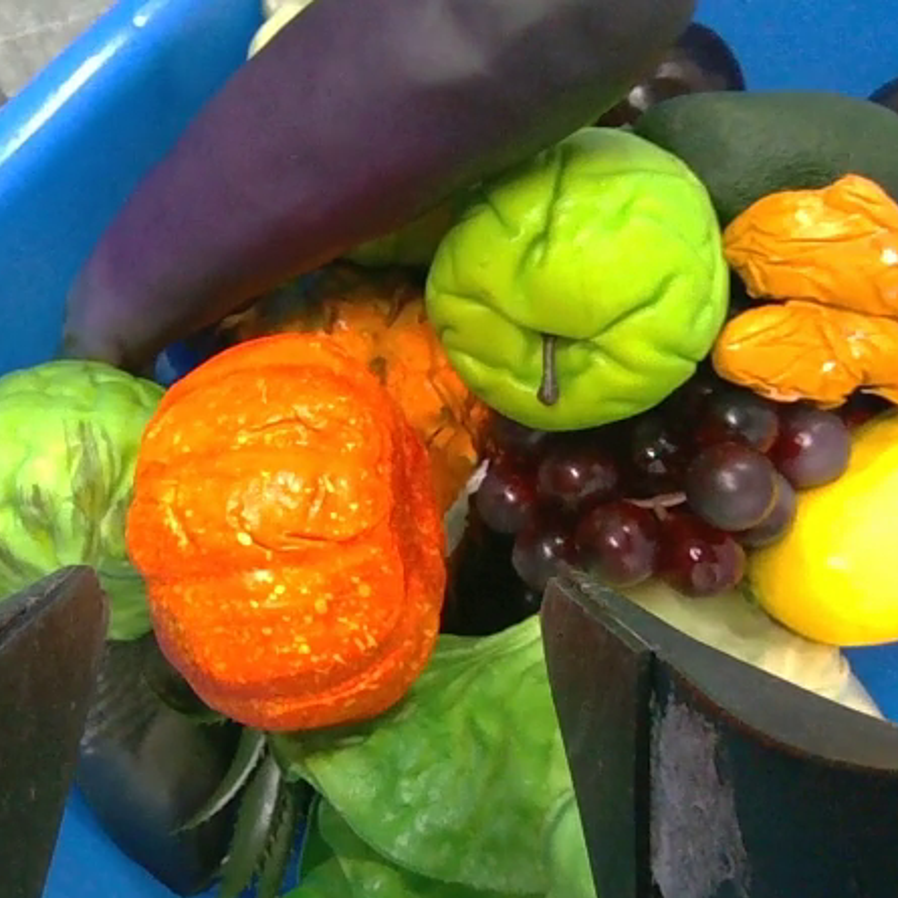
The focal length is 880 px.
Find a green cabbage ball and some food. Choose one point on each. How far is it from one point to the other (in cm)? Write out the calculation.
Green cabbage ball: at (33, 453), depth ≈ 19.0 cm
Food: at (580, 281), depth ≈ 18.2 cm
Difference across the image ≈ 12.2 cm
Depth difference = 19.0 − 18.2 = 0.8 cm
Distance = √(difference across the image² + depth difference²) = √(12.2² + 0.8²) = 12.2 cm
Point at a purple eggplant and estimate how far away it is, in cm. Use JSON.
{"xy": [400, 95], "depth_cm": 16.7}
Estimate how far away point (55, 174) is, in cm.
21.4
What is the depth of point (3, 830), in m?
0.106
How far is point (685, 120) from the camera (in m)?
0.219
